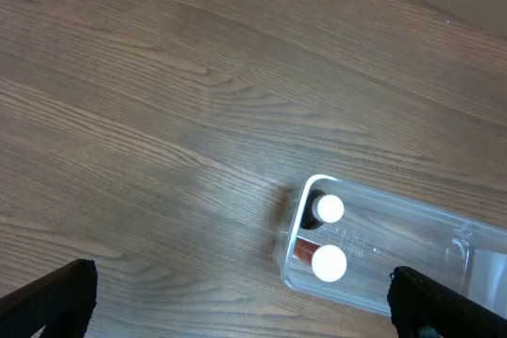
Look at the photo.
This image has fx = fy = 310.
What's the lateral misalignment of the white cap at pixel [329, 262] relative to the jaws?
8.5 cm to the right
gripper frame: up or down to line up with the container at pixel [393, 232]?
down
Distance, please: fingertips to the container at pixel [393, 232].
about 42.6 cm
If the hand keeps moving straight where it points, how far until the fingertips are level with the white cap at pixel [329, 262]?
about 15.3 cm
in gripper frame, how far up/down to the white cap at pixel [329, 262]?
13.7 cm down
